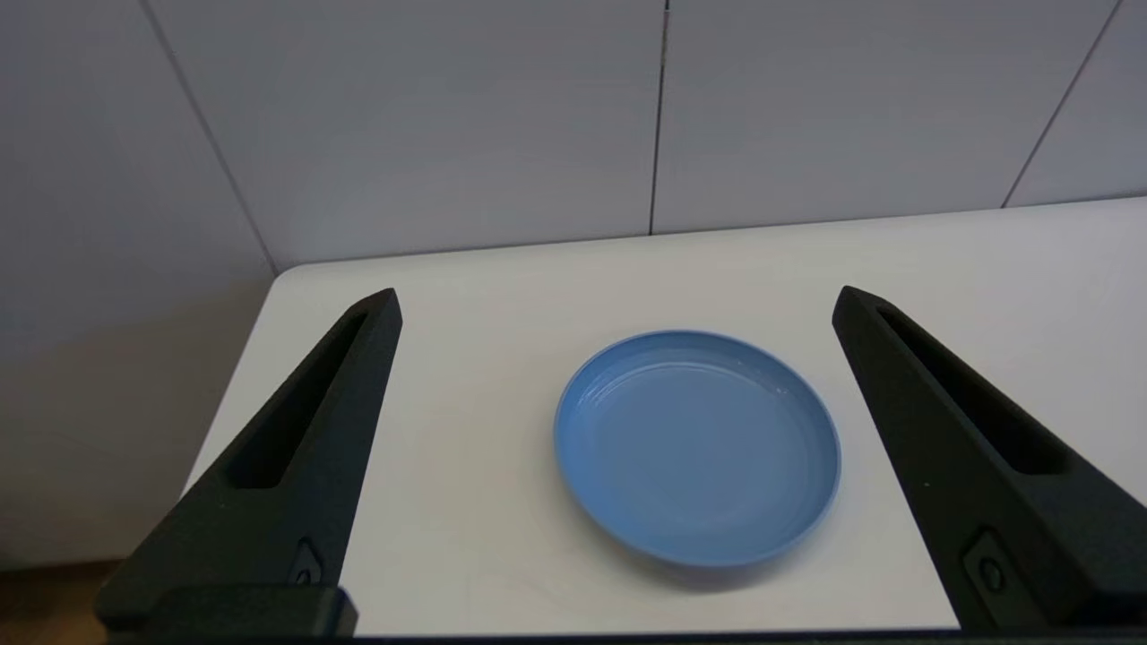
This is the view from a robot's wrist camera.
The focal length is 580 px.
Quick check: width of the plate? 196 millimeters
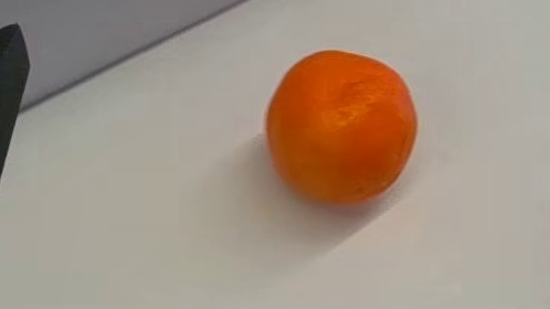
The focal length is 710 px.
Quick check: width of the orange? 74 millimeters
